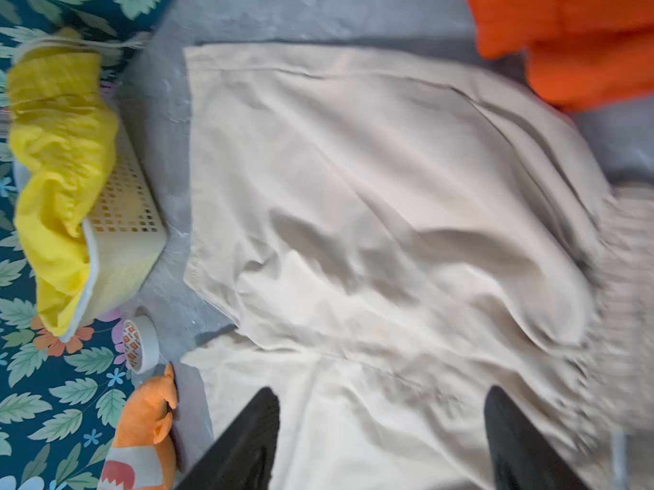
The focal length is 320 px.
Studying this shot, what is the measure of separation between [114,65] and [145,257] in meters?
0.325

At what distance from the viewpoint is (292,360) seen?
1.248ft

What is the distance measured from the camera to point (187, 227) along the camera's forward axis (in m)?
0.505

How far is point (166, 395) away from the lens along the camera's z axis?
58.7 cm

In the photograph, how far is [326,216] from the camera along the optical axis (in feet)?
1.031

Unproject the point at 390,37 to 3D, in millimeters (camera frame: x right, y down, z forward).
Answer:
(51, -155, 241)

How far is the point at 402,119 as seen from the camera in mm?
243

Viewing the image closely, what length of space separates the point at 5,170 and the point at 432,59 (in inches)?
33.71

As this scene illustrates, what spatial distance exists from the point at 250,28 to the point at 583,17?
0.323 m

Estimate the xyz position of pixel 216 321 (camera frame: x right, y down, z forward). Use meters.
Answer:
(-0.147, 0.098, 0.485)

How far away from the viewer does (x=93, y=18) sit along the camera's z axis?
1.666 feet

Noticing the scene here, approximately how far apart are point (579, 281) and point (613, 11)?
138 mm

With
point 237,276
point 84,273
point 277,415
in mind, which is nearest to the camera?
point 277,415

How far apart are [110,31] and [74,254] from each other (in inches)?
13.14

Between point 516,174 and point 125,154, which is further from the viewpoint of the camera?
point 125,154

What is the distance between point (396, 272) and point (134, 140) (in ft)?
1.751

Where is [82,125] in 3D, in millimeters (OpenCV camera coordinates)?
(-301, -143, 449)

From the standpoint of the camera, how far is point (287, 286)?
1.199 ft

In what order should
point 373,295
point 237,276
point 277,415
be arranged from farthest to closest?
point 237,276 → point 373,295 → point 277,415

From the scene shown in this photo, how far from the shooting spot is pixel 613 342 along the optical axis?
6.73 inches

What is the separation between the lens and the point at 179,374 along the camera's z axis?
0.588 metres

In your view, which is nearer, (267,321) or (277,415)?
(277,415)

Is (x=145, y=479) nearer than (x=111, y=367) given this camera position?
Yes
